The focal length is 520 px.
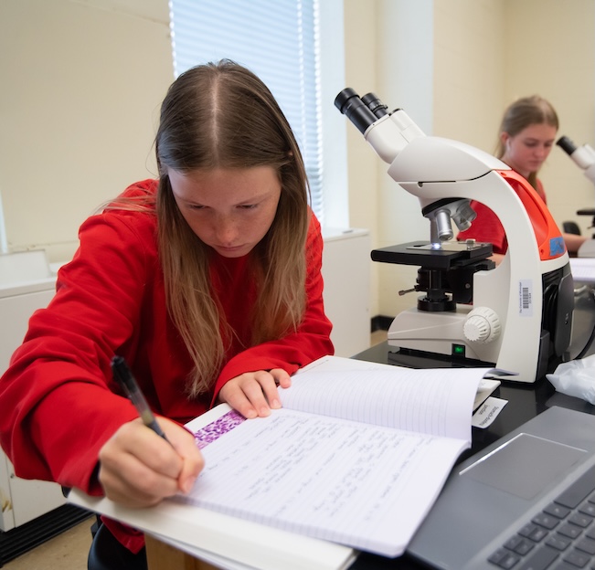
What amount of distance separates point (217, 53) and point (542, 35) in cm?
217

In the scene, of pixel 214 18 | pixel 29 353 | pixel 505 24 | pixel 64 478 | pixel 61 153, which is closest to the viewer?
pixel 64 478

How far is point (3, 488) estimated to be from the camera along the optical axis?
50.7 inches

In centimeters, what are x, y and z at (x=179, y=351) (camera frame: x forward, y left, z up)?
(83, 19, -11)

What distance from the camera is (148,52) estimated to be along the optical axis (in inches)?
69.7

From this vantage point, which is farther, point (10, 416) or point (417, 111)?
point (417, 111)

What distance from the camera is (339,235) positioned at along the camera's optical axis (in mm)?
2330

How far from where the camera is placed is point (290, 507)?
16.7 inches

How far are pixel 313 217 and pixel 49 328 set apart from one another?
1.75 ft

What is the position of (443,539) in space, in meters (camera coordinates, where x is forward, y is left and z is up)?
(0.40, -0.11, -0.20)

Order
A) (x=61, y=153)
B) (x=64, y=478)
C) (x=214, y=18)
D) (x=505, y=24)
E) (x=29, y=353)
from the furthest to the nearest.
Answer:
(x=505, y=24) → (x=214, y=18) → (x=61, y=153) → (x=29, y=353) → (x=64, y=478)

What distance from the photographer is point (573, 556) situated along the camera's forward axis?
0.37m

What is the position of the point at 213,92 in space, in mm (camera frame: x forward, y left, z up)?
(699, 113, 259)

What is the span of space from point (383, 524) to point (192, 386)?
0.47 metres

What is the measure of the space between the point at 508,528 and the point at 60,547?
1392 millimetres

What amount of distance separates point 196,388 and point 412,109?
2417mm

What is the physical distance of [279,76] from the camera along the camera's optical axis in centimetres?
265

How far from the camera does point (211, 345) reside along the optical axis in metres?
0.80

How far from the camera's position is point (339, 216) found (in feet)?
9.46

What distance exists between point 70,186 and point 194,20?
100 centimetres

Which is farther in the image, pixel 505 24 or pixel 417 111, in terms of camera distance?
pixel 505 24

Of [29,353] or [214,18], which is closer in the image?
[29,353]

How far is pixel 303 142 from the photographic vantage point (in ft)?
9.34
